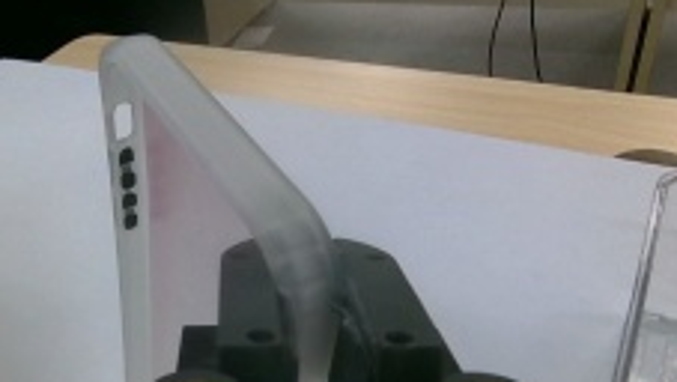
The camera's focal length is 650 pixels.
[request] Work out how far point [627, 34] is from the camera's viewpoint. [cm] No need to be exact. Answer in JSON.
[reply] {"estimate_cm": 150}
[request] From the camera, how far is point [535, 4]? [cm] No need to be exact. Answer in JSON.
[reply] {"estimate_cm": 150}
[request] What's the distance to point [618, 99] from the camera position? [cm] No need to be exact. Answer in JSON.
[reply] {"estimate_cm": 46}
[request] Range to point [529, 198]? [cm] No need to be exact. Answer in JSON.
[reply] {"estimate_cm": 36}
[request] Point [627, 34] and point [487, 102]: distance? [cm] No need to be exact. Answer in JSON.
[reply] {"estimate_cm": 116}
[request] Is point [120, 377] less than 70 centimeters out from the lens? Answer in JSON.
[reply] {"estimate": true}
